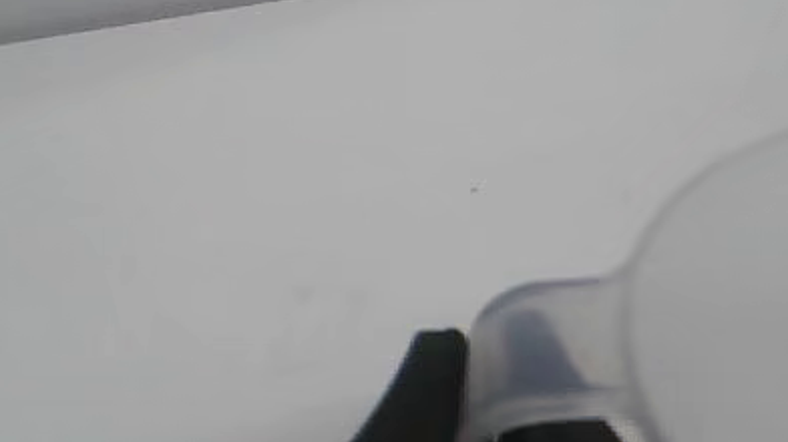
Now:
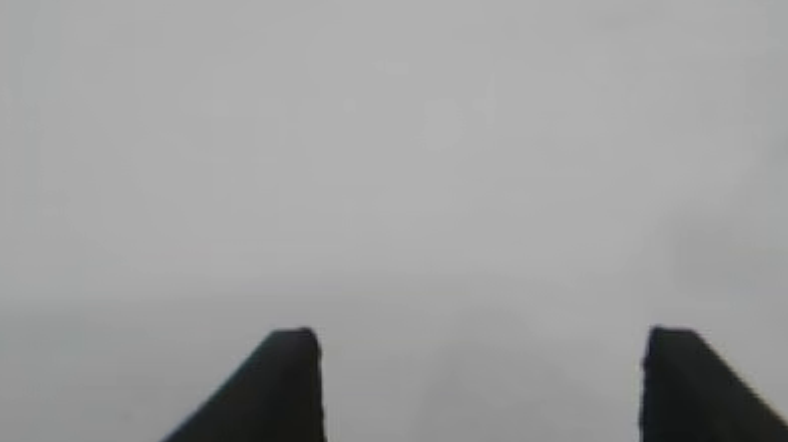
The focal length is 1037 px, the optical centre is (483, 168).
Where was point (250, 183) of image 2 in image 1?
out of view
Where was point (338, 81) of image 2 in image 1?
out of view
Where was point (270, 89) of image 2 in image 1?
out of view
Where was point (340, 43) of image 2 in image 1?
out of view
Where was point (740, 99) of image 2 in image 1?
out of view
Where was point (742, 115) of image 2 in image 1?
out of view
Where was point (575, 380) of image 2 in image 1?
out of view
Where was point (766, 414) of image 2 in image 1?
on the gripper
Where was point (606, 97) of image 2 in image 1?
out of view
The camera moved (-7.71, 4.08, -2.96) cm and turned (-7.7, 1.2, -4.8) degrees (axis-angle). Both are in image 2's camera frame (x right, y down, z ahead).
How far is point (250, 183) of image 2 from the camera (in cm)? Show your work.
Same point in image 1: out of view, so can't triangulate
Estimated depth ≈ 20.9 cm
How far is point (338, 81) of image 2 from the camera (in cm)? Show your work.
Same point in image 1: out of view, so can't triangulate
Estimated depth ≈ 23.0 cm
